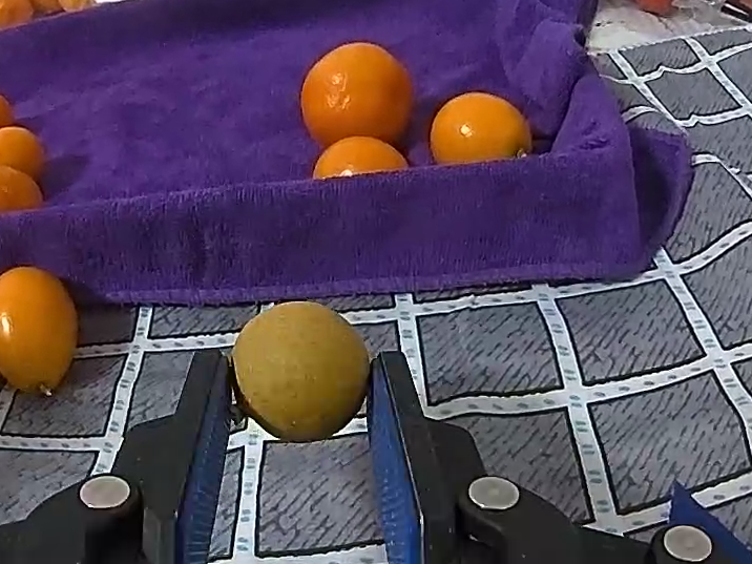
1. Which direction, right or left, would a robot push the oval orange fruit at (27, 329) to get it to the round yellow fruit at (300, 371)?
right
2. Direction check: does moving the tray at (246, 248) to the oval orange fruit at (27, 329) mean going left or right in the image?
left
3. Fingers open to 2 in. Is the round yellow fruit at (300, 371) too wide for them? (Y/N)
N
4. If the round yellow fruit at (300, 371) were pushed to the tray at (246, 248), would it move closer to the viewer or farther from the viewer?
farther
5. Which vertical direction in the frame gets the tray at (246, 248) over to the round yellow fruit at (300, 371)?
down
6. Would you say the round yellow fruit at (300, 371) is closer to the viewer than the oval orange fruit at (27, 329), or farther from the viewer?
closer
